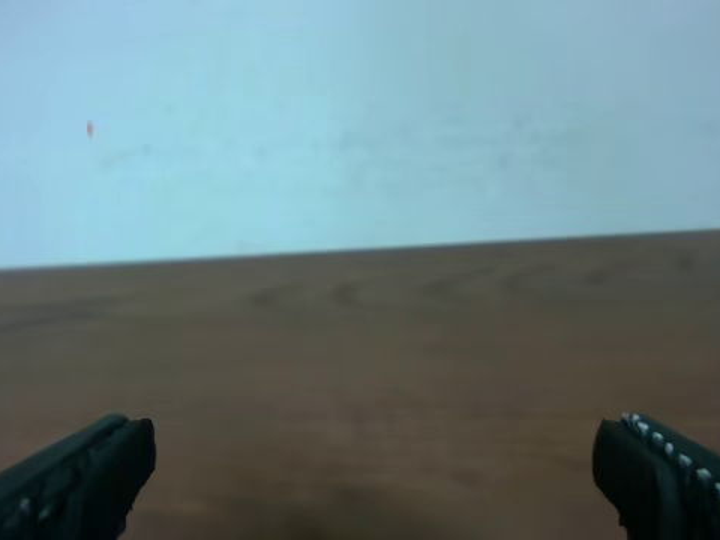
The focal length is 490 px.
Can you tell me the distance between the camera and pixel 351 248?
64.6 centimetres

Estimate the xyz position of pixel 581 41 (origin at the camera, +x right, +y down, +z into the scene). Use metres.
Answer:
(0.253, -0.262, 0.544)

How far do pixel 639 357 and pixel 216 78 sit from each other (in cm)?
52.0

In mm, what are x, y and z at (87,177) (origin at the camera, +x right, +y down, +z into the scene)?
(-311, -105, 566)

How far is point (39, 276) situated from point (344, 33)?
454 millimetres

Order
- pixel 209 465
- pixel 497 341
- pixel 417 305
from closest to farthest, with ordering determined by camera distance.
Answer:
pixel 209 465 → pixel 497 341 → pixel 417 305

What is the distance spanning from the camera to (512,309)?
532 mm

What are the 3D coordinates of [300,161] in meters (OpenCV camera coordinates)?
(-0.070, -0.129, 0.581)

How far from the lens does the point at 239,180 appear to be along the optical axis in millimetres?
585

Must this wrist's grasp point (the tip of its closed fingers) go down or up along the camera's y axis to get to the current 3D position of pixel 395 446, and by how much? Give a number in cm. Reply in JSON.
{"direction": "down", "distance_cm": 10.4}

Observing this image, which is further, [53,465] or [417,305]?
[417,305]

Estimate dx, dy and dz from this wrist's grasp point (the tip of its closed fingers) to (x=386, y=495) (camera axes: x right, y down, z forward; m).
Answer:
(0.016, 0.127, 0.251)

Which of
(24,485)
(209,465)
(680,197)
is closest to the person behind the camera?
(24,485)

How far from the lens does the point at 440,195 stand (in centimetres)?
62.2

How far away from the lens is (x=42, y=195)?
570 mm

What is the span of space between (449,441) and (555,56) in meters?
0.444

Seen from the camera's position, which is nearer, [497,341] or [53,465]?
[53,465]

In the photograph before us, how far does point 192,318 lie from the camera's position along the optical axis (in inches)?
20.56

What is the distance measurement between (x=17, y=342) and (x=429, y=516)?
1.409 feet

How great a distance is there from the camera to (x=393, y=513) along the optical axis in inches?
13.15

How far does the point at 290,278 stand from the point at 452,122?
0.267 metres

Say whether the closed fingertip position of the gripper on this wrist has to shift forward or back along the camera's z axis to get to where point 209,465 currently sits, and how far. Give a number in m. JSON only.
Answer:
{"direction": "forward", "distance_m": 0.274}

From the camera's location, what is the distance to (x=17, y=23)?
0.484m

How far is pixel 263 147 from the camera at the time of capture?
22.36 inches

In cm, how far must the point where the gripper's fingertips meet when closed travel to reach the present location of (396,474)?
29.1

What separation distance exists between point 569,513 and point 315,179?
0.431m
